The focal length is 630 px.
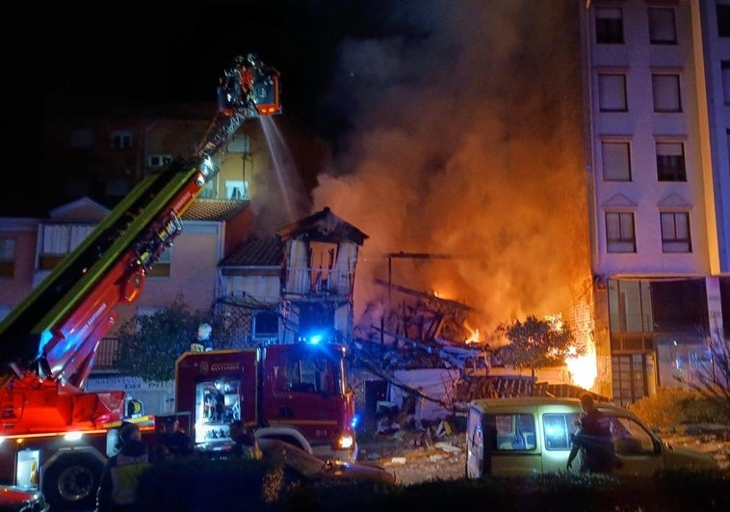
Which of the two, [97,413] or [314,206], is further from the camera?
[314,206]

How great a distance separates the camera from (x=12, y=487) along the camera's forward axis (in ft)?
27.6

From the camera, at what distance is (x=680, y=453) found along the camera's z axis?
849cm

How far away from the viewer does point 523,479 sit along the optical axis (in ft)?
21.1

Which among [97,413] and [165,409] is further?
[165,409]

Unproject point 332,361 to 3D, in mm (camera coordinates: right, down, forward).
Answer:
(-570, 1853, 11109)

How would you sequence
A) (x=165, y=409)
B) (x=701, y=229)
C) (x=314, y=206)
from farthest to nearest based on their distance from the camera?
(x=314, y=206) > (x=701, y=229) > (x=165, y=409)

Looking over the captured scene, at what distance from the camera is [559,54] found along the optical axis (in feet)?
88.0

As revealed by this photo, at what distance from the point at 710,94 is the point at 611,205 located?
5.70 meters

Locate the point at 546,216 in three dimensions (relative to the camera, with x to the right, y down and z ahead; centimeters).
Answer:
(796, -173, 2759)

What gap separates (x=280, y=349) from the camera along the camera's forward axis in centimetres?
1117

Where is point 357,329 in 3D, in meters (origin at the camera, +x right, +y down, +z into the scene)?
(-0.28, 2.86, 24.58)

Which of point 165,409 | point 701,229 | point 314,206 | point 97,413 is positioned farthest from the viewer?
point 314,206

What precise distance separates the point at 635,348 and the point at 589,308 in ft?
7.12

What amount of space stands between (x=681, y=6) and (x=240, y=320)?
21.1m

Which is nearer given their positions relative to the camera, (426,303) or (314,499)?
(314,499)

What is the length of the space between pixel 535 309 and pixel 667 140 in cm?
851

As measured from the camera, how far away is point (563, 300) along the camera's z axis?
1019 inches

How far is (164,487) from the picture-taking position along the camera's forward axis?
656 cm

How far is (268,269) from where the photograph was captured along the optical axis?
900 inches

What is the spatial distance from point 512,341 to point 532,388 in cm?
217

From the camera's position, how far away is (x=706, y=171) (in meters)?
24.0

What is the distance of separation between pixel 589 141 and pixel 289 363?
58.3 ft
